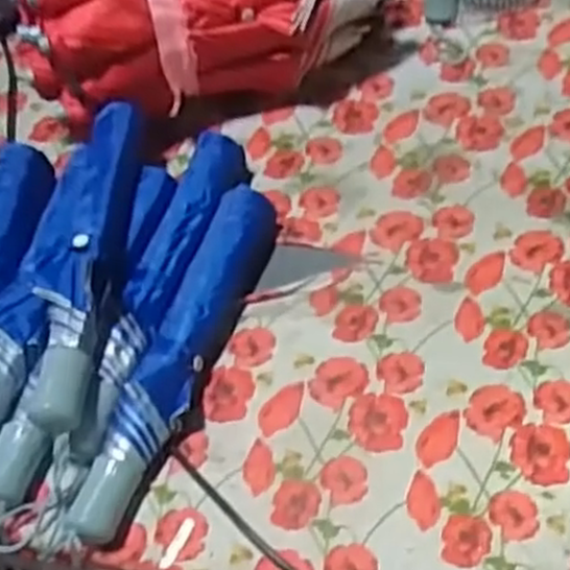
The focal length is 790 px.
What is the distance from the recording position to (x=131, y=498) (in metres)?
0.620

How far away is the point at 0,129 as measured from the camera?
37.03 inches

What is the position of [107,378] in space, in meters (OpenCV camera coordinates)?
(-0.140, 0.078, 0.661)

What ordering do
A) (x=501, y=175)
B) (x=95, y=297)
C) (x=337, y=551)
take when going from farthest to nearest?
1. (x=501, y=175)
2. (x=95, y=297)
3. (x=337, y=551)

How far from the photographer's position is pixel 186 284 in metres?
0.721

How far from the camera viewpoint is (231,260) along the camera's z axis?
73.3 centimetres

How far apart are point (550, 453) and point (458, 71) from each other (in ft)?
1.514

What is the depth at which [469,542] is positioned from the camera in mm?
556

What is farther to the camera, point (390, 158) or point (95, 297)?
point (390, 158)

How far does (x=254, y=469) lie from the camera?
24.72 inches

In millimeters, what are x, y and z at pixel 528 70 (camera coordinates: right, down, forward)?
(264, -228, 855)

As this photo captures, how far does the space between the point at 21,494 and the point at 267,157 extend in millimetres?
407

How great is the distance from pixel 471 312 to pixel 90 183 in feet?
1.180

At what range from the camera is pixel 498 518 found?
563 millimetres

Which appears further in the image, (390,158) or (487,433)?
(390,158)

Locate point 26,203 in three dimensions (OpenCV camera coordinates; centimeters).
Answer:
(-23.6, -7.2, 80.4)

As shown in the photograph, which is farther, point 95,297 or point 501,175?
point 501,175

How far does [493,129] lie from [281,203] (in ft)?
0.759

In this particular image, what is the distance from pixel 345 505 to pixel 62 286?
0.290 meters

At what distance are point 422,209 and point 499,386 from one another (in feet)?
0.684

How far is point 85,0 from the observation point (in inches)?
30.16

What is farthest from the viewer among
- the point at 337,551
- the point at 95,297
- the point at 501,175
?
the point at 501,175

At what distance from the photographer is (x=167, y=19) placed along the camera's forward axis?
79.2 cm
